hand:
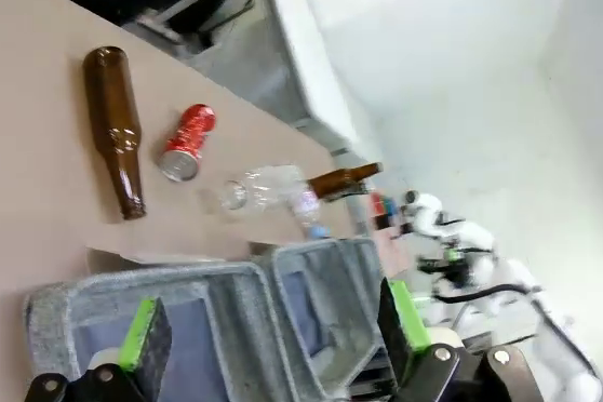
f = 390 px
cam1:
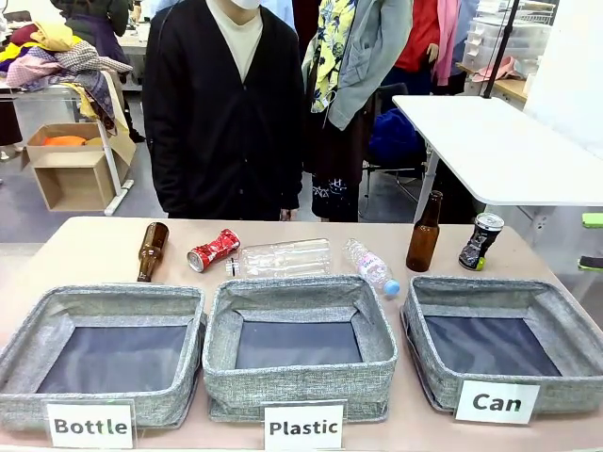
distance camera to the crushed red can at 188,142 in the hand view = 49.4 centimeters
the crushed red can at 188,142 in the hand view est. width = 4.5 centimeters
